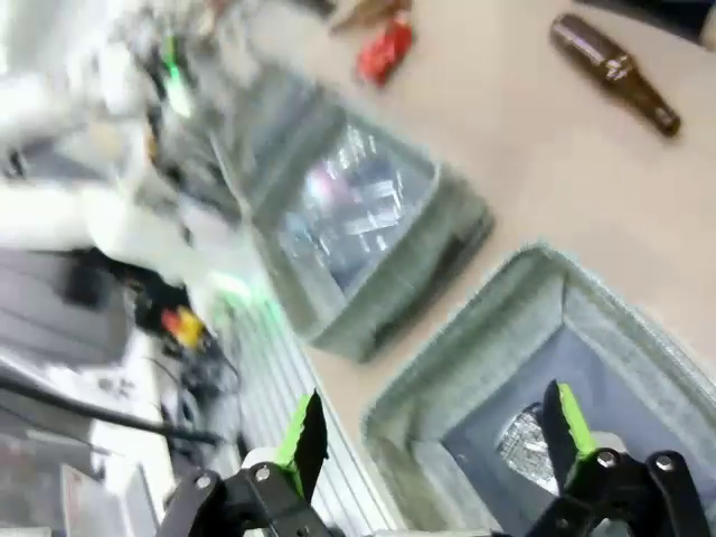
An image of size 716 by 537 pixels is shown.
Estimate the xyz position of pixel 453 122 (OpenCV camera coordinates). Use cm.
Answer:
(12.5, -19.6, 46.9)

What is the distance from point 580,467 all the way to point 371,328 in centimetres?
32.1

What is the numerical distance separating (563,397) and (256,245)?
0.470m

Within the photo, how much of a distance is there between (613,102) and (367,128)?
287mm

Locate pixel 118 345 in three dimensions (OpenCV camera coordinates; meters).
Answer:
(-1.906, 0.522, 2.927)

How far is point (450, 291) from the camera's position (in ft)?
1.323

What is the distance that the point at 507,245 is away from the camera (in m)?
0.374

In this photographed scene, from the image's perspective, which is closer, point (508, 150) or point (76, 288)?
point (508, 150)

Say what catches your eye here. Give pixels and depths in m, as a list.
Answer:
- basket (470,324): 0.314 m
- silver can (520,442): 0.261 m

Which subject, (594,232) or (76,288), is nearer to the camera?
(594,232)

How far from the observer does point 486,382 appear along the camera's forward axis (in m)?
0.336

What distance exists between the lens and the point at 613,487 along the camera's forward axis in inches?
2.81

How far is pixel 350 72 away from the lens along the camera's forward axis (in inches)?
26.48

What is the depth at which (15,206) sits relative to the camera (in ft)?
1.859

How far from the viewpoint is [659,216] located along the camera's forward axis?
0.274 m

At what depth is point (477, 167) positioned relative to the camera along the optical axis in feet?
1.393

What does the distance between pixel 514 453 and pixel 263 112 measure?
759 mm

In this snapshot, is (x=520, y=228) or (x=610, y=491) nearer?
(x=610, y=491)
